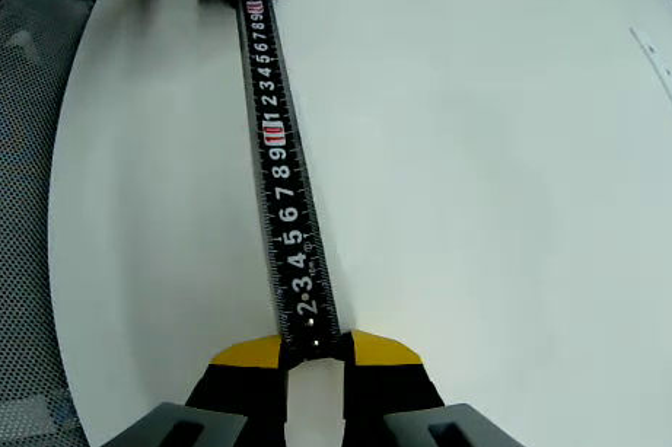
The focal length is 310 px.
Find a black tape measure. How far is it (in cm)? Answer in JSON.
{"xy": [308, 323], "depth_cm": 10.6}
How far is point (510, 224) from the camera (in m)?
0.131
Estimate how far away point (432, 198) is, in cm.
13.9
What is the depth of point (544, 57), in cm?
15.7
